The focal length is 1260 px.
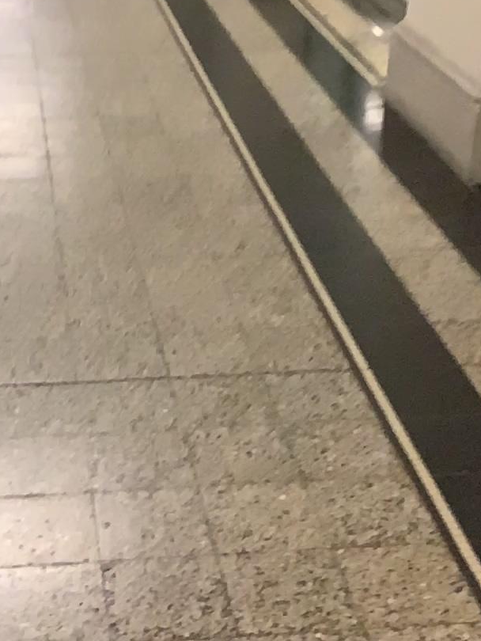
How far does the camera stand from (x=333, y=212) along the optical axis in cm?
363

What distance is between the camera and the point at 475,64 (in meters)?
3.76

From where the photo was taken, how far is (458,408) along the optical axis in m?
2.68

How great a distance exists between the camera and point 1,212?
3.50m

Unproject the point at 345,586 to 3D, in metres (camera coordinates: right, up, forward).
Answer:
(0.17, -0.44, 2.17)

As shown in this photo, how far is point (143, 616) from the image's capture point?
6.77ft

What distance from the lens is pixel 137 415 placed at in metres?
2.61

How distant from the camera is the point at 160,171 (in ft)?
12.6

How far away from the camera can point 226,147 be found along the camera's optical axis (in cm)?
403

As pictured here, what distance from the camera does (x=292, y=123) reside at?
4.26 m
